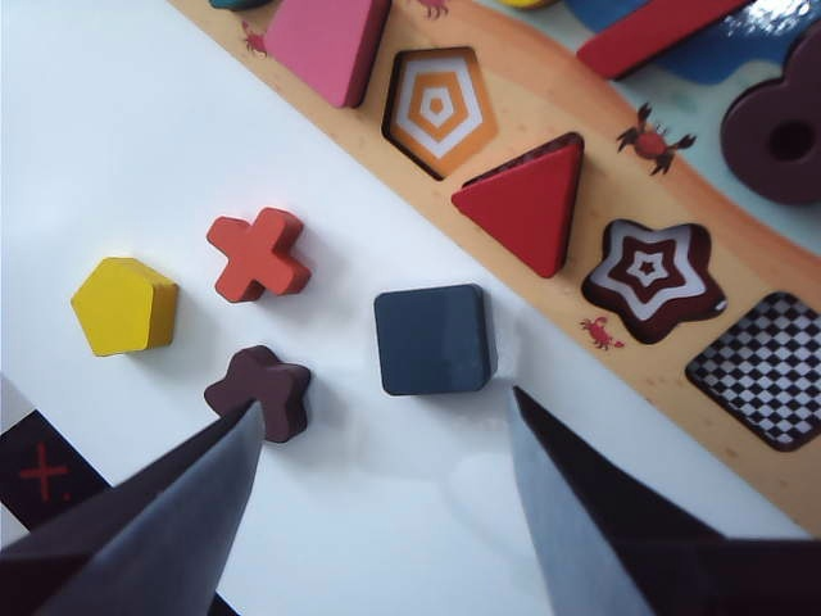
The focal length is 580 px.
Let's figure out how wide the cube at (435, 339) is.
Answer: From the image, the width of the cube at (435, 339) is estimated at 35 mm.
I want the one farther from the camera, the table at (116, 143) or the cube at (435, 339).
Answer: Between the table at (116, 143) and the cube at (435, 339), the more distant from the lens is the table.
